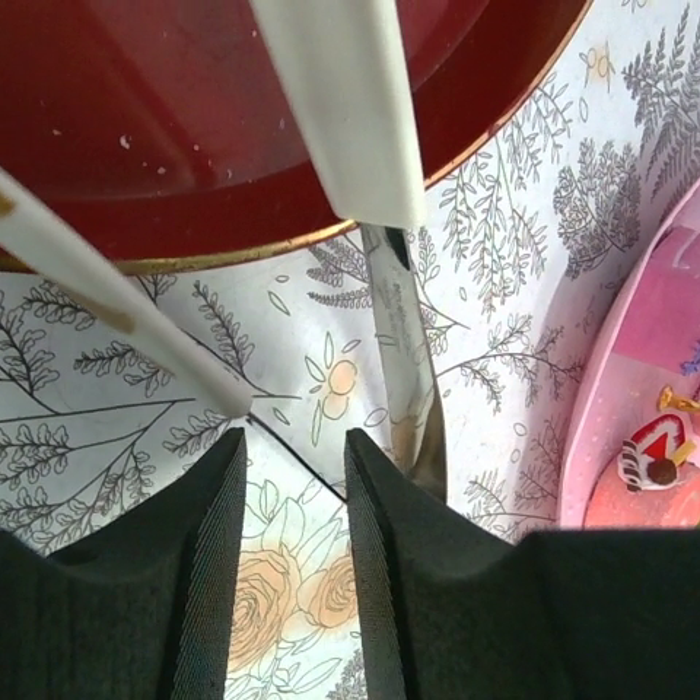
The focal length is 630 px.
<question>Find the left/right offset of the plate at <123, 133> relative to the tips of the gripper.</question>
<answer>Left by 32 mm.</answer>
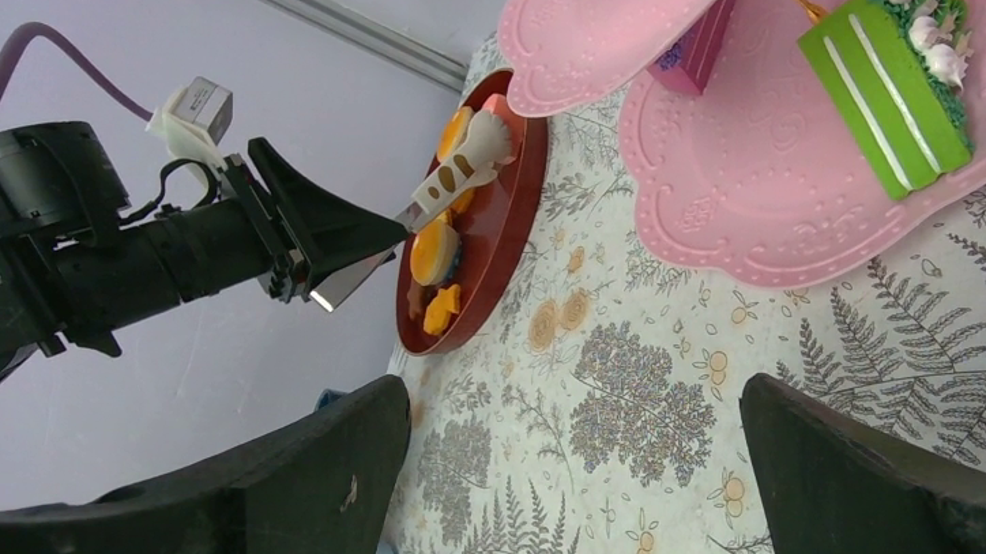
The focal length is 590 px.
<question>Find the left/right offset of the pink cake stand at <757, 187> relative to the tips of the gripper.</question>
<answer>Right by 88 mm.</answer>
